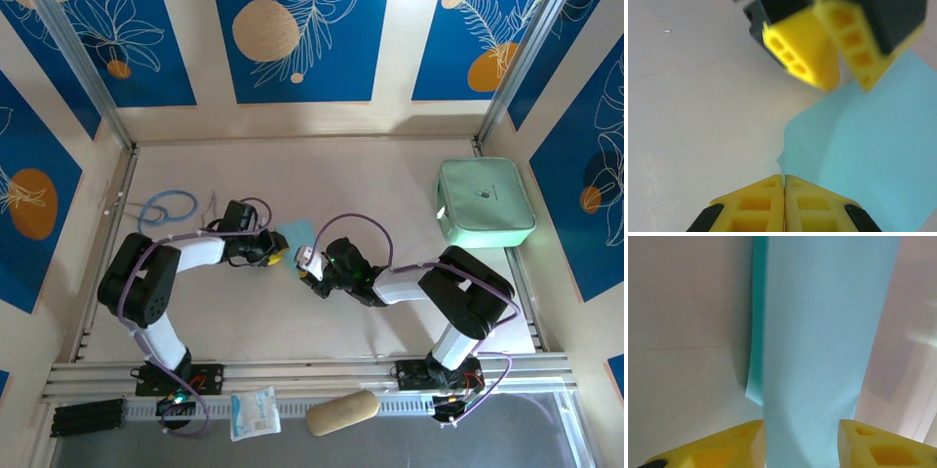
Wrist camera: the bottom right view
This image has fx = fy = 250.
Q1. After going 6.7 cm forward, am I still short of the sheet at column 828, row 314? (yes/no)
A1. no

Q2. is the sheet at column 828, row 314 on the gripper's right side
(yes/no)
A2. yes

